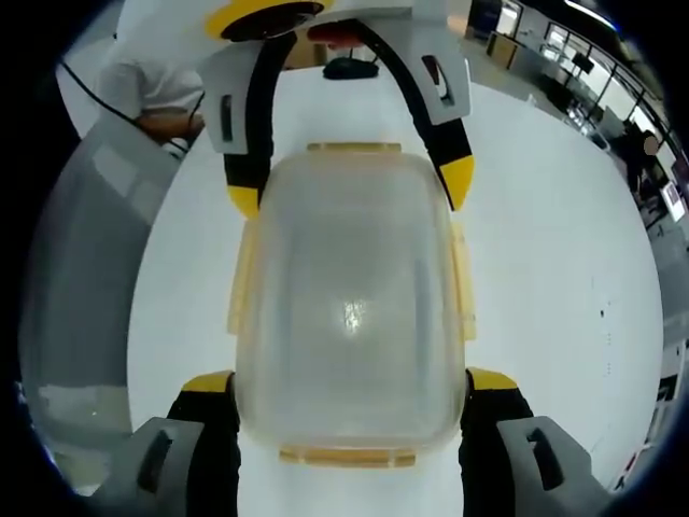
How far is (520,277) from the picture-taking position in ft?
0.572

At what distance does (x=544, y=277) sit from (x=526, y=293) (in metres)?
0.037

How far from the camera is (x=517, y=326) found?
15.8cm

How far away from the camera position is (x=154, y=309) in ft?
0.563

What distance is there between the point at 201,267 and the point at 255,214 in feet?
0.328

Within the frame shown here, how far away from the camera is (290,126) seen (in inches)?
9.84

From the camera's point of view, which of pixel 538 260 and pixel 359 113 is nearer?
pixel 538 260

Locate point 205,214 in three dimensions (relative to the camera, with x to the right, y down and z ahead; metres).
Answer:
(-0.154, -0.054, 0.206)

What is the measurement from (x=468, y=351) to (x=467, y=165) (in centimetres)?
13.7

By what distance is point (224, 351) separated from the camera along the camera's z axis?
6.27 inches

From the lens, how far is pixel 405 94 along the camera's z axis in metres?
0.082

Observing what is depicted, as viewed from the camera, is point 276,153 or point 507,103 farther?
point 507,103

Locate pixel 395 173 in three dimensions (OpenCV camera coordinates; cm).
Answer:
(3.3, -6.4, 14.7)

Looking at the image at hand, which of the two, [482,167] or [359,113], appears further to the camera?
[359,113]

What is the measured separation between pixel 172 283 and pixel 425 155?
0.998ft

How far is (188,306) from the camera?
0.173m

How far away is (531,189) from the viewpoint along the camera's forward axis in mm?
213
